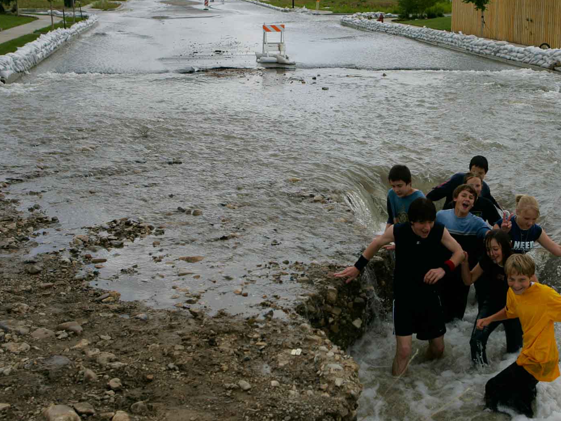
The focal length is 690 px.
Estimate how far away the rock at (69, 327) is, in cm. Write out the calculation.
Endpoints: (57, 326), (82, 331)
True span ≈ 20.2 cm
Span in the image = √((82 - 57)² + (331 - 326)²) = 25 px
Depth = focal length × true span / span in the image = 690 × 20.2 / 25 = 557.5 cm
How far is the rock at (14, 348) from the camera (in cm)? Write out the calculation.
Endpoints: (2, 346), (30, 347)
True span ≈ 20.2 cm
Span in the image = √((30 - 2)² + (347 - 346)²) = 28 px
Depth = focal length × true span / span in the image = 690 × 20.2 / 28 = 497.8 cm
